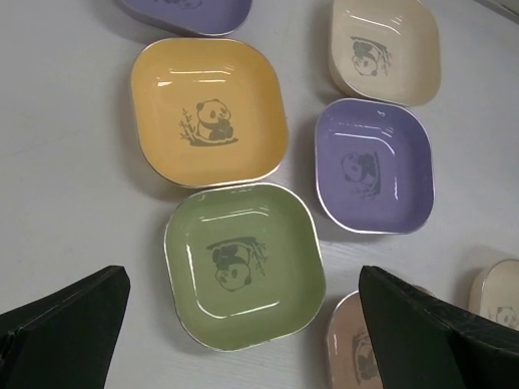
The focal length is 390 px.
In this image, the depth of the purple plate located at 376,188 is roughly 17.4 inches.
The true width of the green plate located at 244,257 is 5.6 inches.
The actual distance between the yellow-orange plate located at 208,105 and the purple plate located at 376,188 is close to 8.1 inches.
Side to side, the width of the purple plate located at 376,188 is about 5.2 inches.
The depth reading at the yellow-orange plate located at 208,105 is 15.5 inches.
